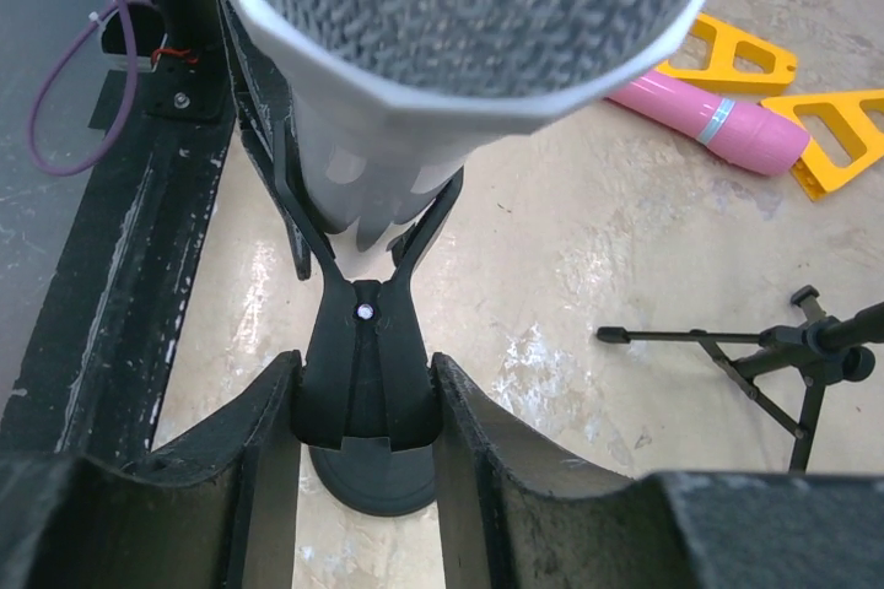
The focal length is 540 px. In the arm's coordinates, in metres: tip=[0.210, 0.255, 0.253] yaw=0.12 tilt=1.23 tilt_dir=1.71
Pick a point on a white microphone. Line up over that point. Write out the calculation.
White microphone: at (459, 98)
Where the gripper would land: (366, 395)
Gap right in the picture ~ 0.014 m
Gap up in the picture ~ 0.005 m
Picture right, in the arm's axes = (cos(yaw), sin(yaw)) = (cos(0.12), sin(0.12)) = (0.993, 0.120)
Picture up, in the arm's axes = (-sin(yaw), cos(yaw)) = (-0.120, 0.993)
Move = gap right * picture right + gap up * picture up = 0.014 * (0.993, 0.120) + 0.005 * (-0.120, 0.993) = (0.013, 0.007) m
Target = tip + move = (0.210, 0.255) + (0.013, 0.007) = (0.223, 0.262) m
Distance to move = sqrt(0.013**2 + 0.007**2) = 0.015 m
Lined up already (within 0.02 m)? 0.015 < 0.02, so yes
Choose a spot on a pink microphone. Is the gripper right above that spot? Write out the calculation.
Pink microphone: at (755, 140)
Where the gripper would land: (366, 395)
Gap right in the picture ~ 0.291 m
Gap up in the picture ~ 0.243 m
Picture right, in the arm's axes = (cos(yaw), sin(yaw)) = (cos(0.12), sin(0.12)) = (0.993, 0.120)
Picture up, in the arm's axes = (-sin(yaw), cos(yaw)) = (-0.120, 0.993)
Move = gap right * picture right + gap up * picture up = 0.291 * (0.993, 0.120) + 0.243 * (-0.120, 0.993) = (0.260, 0.276) m
Target = tip + move = (0.210, 0.255) + (0.260, 0.276) = (0.470, 0.531) m
Distance to move = sqrt(0.260**2 + 0.276**2) = 0.379 m
Lined up (within 0.02 m)? 0.379 >= 0.02, so no
